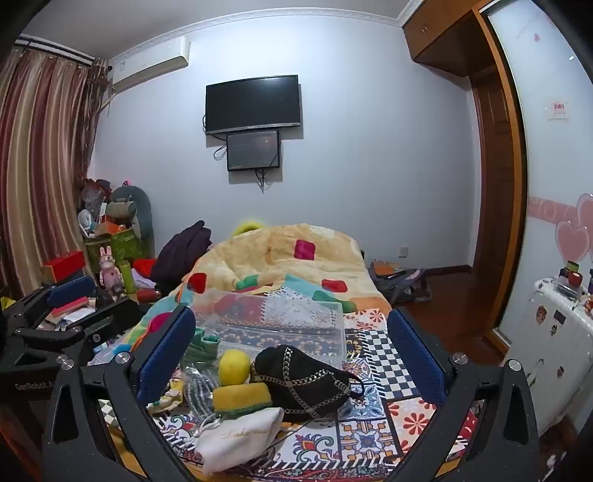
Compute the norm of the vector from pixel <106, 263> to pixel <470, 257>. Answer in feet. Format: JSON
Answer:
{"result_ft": 9.6}
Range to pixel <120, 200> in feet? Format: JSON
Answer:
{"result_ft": 5.1}
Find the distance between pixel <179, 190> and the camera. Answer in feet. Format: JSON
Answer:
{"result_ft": 5.6}
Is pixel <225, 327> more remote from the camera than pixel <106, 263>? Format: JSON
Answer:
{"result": false}
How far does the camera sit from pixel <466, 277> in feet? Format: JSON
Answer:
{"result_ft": 5.8}
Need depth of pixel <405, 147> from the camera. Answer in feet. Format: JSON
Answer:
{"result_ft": 5.1}
